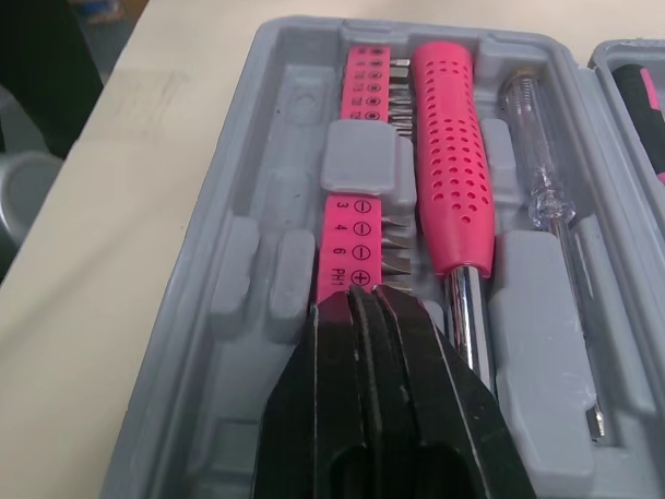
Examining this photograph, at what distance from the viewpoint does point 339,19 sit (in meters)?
0.166

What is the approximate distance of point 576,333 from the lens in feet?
0.331

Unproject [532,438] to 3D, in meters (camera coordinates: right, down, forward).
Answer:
(0.042, 0.040, 0.088)

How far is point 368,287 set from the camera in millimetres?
105

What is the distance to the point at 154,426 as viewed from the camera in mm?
84

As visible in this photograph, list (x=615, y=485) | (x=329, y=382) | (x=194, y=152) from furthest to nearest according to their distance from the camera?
(x=194, y=152)
(x=615, y=485)
(x=329, y=382)

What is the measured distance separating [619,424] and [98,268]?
13.8 centimetres

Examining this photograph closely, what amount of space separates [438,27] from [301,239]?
0.108m

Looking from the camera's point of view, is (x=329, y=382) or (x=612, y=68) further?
(x=612, y=68)

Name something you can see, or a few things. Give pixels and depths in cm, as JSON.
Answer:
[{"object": "pink bit strip", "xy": [354, 225], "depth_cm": 11.6}, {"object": "pink screwdriver", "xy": [452, 155], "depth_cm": 12.8}]

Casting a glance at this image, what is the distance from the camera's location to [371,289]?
0.096 meters

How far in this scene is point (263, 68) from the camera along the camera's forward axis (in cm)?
14.8

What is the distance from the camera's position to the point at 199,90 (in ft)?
0.560

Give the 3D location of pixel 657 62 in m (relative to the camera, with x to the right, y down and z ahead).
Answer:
(0.126, -0.072, 0.164)

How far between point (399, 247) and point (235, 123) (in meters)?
0.063

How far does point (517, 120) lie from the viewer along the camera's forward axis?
0.492 feet

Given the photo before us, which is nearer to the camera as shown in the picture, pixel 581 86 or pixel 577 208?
pixel 577 208

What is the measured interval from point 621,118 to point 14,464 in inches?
7.63
